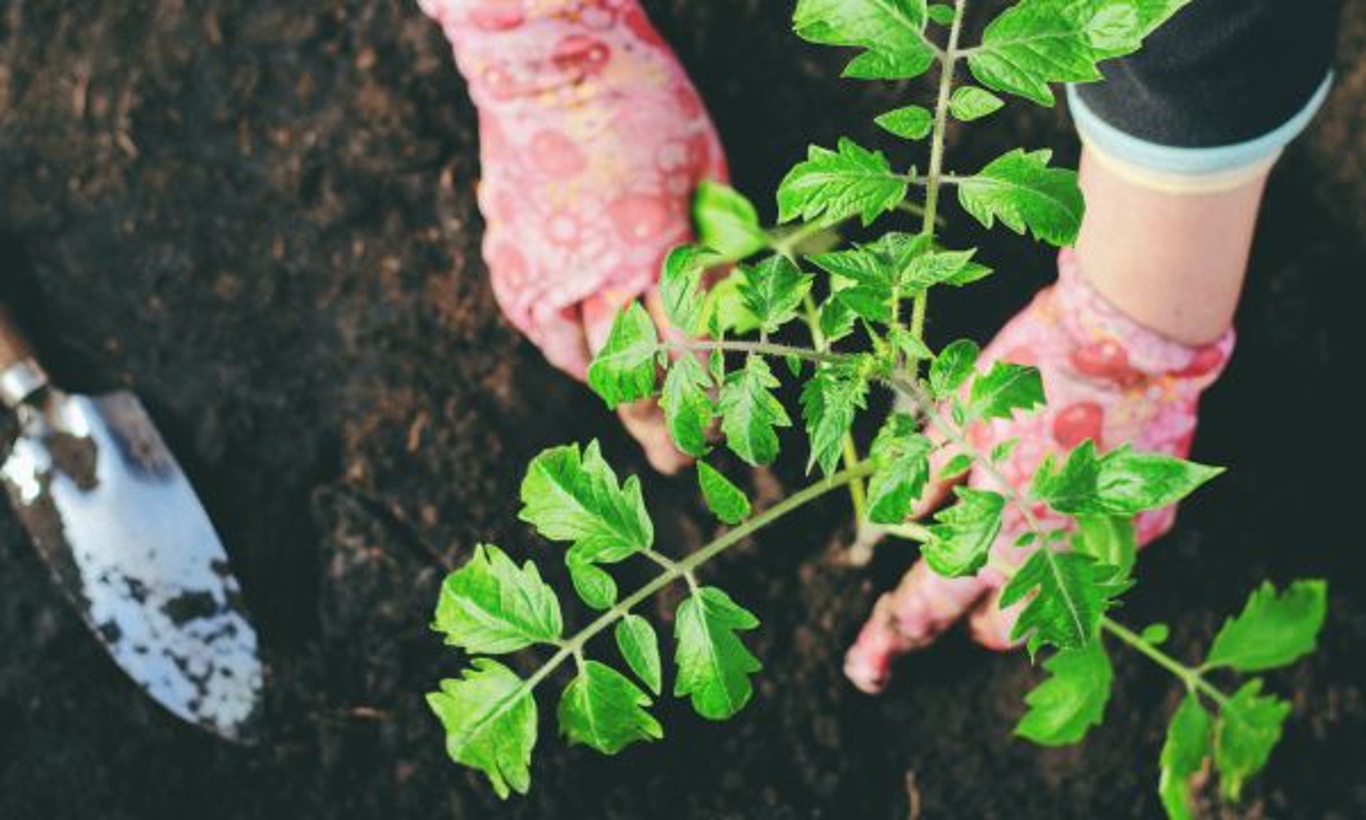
lens-to-green leaf seen at (1116, 481) distance = 59.1 centimetres.
Euclidean the gardening glove seen at (1082, 406)–the glove cuff seen at (1128, 338) = 3.4 centimetres.
the glove cuff seen at (1128, 338) depth = 79.8 centimetres.
less depth (the spot at (1241, 142) vs the spot at (747, 58)) = The spot at (1241, 142).
farther from viewpoint the spot at (133, 244) vs the gardening glove seen at (1082, 406) = The spot at (133, 244).
viewer distance to the spot at (1330, 249) = 92.4 centimetres.
estimated 3D distance, the spot at (747, 58) to the green leaf seen at (1116, 481) = 42.8 centimetres.
